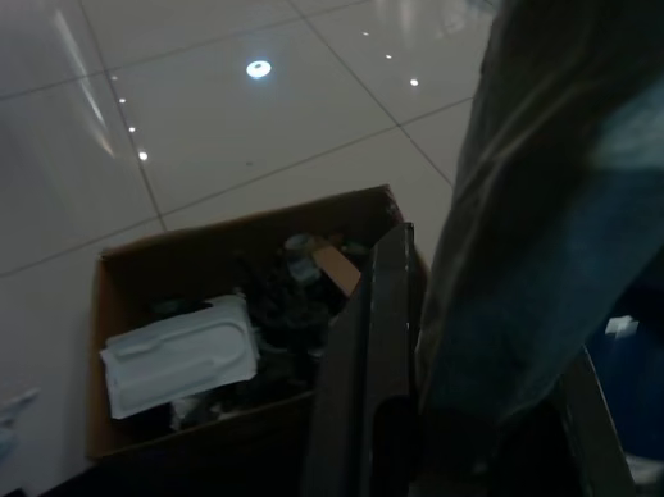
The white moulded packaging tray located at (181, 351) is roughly 11.0 cm across.
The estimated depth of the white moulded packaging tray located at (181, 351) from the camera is 69.8 cm.
